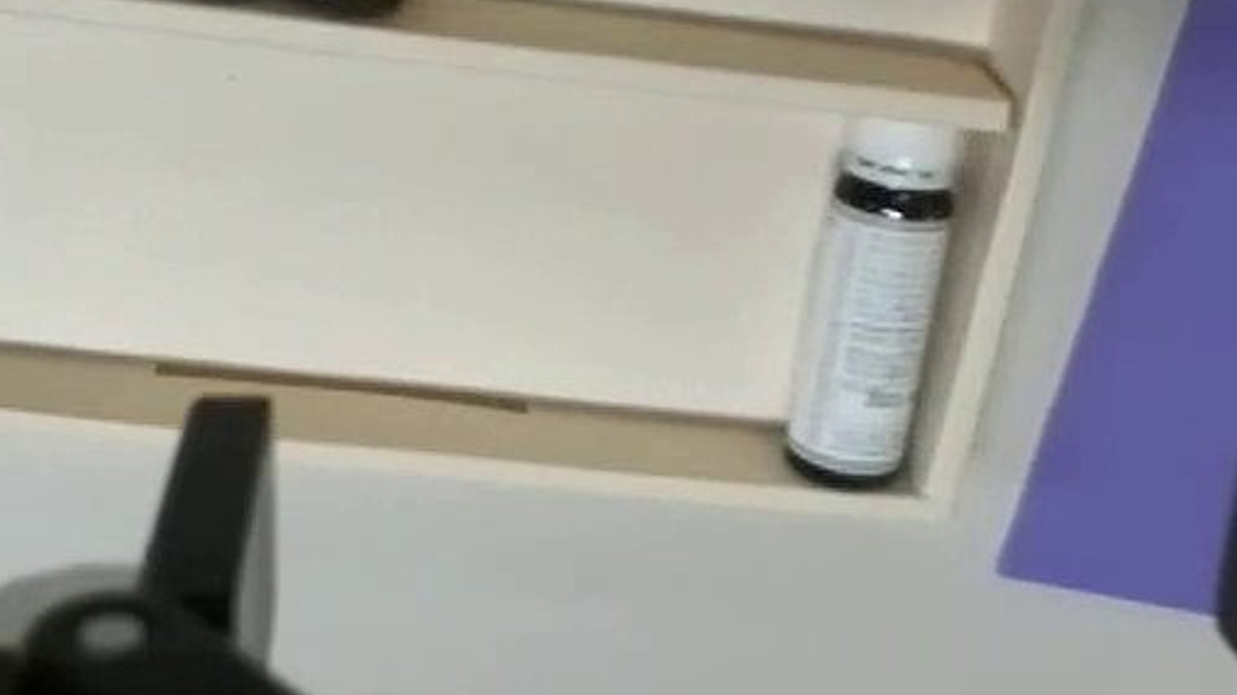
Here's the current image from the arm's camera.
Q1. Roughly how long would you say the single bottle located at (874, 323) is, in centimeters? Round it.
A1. It comes to about 8 centimeters.

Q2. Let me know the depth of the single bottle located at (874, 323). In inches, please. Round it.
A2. Looks like 14 inches.

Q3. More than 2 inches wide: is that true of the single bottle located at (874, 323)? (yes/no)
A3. No

